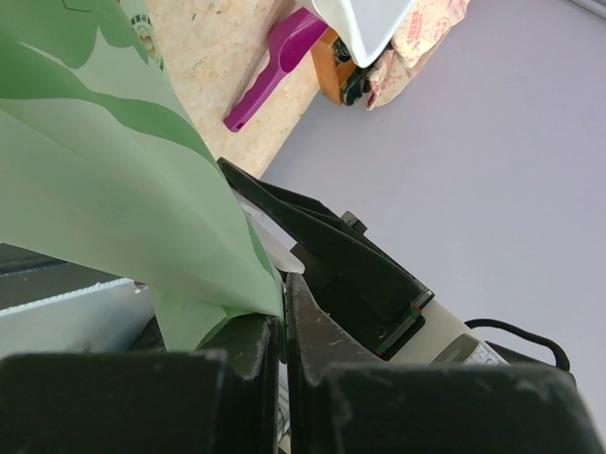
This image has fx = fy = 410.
please estimate depth for the spot at (383, 208)
(Unit: centimetres) Round it. Say it as you would aloud. Answer: ninety-one centimetres
From this vantage point, how far off is the spot at (587, 298)? (Unit: centimetres) Round it. Say it as you would aloud. Answer: eighty-three centimetres
does the spot at (98, 287) exceed 90 centimetres in distance from the camera Answer: nope
